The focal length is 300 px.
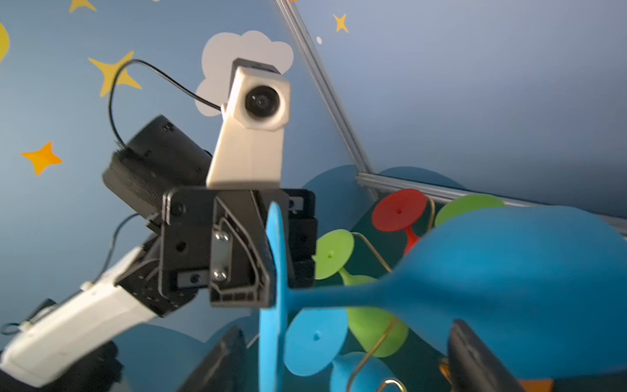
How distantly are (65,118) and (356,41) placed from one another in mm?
647

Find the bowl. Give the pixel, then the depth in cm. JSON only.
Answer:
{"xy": [534, 292], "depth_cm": 12.1}

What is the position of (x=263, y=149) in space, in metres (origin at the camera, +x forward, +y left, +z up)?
(0.200, 0.032, 0.030)

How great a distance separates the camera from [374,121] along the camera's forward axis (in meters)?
0.86

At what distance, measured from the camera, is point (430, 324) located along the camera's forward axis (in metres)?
0.14

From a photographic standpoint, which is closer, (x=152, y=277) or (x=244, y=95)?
(x=244, y=95)

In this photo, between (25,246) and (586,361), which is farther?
(25,246)

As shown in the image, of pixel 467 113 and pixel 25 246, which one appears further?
pixel 25 246

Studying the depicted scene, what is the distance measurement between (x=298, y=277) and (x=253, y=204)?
66 mm

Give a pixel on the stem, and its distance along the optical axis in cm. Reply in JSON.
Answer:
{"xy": [336, 292], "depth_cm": 13.8}

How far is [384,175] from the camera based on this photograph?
1.01 metres

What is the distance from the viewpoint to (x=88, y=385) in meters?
0.42

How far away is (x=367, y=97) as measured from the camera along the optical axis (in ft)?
2.66

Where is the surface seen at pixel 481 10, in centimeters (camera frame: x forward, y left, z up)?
(44.8, -28.1, 28.9)

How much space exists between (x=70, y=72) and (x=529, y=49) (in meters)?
0.86

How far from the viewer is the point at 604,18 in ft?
1.13

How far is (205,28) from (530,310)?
2.731 ft

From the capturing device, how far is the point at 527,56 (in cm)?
44.3

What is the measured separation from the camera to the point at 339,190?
3.357 ft
